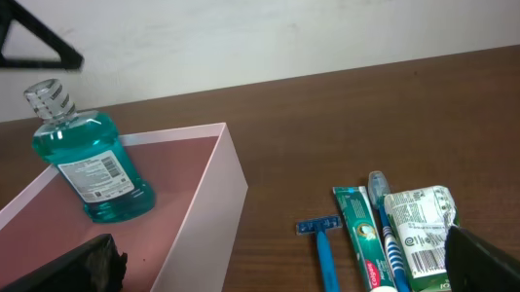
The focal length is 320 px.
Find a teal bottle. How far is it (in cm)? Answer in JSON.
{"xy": [75, 142], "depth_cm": 29.2}
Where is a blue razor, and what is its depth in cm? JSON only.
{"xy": [315, 227], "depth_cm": 29.5}
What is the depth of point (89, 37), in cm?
63.4
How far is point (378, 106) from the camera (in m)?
0.471
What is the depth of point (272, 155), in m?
0.426
